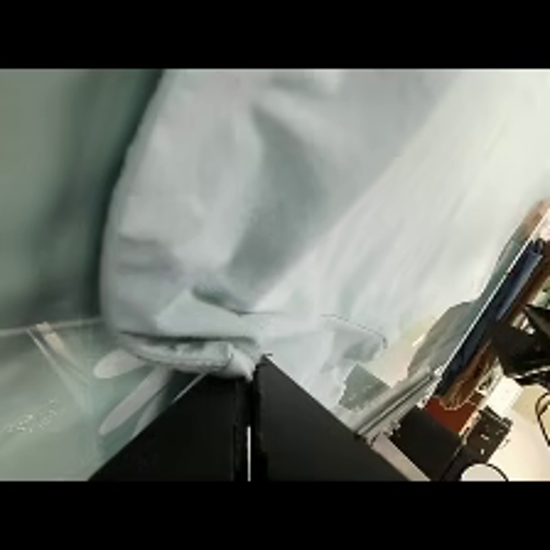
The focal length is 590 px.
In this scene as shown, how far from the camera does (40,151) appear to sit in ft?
0.35

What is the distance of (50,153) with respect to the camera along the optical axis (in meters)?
0.11

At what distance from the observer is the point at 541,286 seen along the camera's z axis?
0.94 m

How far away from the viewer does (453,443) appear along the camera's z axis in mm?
680

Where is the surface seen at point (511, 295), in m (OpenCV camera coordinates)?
(0.408, 0.018, 0.941)

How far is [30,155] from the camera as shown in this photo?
10.5 cm

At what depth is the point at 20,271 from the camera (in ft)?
0.39

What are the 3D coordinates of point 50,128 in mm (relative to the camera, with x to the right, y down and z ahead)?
(-37, -28, 105)

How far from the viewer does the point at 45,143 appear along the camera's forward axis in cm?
10.6

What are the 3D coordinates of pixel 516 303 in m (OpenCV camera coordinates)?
(0.418, 0.030, 0.946)

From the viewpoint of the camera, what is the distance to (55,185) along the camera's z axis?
0.11 metres

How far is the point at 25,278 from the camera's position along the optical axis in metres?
0.12
